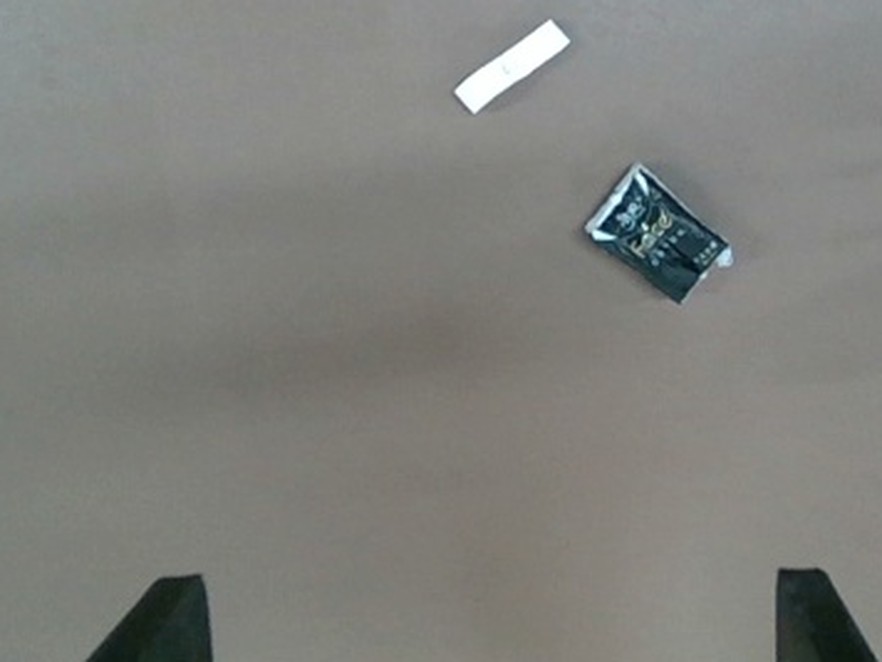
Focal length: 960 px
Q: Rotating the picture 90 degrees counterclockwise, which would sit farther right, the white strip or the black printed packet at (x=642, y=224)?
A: the black printed packet
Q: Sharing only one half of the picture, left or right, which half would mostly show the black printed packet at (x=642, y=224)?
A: right
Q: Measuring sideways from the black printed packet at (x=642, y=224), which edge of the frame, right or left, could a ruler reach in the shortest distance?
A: right
